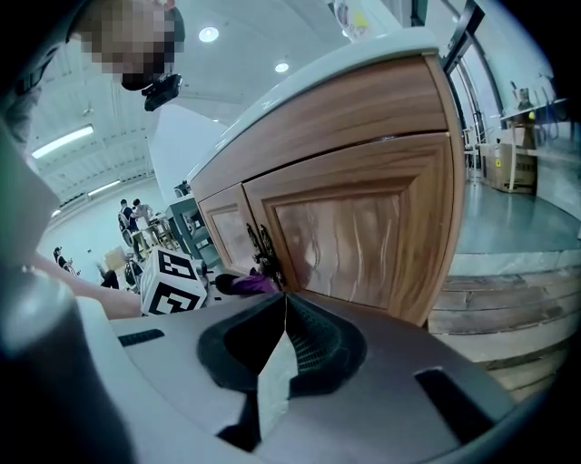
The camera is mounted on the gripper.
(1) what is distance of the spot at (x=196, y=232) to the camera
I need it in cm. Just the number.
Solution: 119.7
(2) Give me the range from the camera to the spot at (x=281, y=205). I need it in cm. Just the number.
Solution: 20.7
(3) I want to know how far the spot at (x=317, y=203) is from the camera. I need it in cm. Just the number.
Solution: 17.1
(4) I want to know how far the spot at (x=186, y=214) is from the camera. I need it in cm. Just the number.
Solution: 92.0
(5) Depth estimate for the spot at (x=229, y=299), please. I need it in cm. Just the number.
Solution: 19.1
